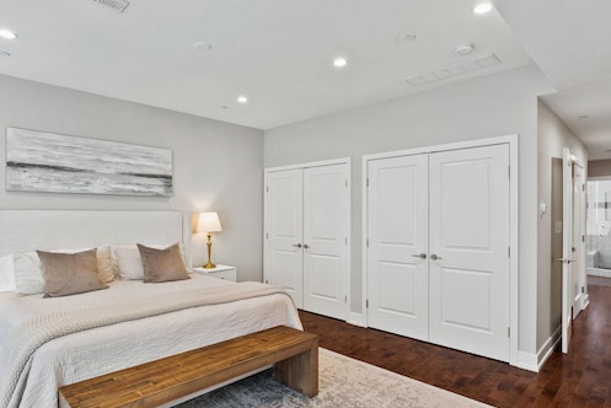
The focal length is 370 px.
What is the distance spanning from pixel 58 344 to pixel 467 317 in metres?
3.37

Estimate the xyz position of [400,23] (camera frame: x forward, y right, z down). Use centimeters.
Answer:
(258, 63, -121)

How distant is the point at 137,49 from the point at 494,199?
3320mm

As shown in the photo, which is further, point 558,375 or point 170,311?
point 558,375

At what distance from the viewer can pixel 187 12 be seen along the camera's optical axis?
7.82 ft

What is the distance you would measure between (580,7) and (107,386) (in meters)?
3.14

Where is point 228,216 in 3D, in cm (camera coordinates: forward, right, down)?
(518, -110, 19)

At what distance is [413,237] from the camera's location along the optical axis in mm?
3990

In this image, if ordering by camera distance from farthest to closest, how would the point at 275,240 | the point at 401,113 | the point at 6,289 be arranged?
the point at 275,240 > the point at 401,113 > the point at 6,289

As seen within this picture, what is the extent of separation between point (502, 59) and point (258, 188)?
11.4ft

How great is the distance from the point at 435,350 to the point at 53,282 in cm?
350

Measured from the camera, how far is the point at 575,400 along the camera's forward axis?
8.89 feet

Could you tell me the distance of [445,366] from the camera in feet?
10.7

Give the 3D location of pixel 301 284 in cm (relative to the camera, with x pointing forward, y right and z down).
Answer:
(507, -6, 112)

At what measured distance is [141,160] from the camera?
4.27 meters

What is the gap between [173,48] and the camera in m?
2.88

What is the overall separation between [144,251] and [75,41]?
1.95 metres

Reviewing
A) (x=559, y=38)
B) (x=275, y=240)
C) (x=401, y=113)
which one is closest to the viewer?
(x=559, y=38)

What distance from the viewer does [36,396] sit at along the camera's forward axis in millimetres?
1733

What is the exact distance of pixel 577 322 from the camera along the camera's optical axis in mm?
4737

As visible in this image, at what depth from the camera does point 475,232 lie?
3.59 meters

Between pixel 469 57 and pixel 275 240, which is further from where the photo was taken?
pixel 275 240

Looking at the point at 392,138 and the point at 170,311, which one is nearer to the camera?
the point at 170,311
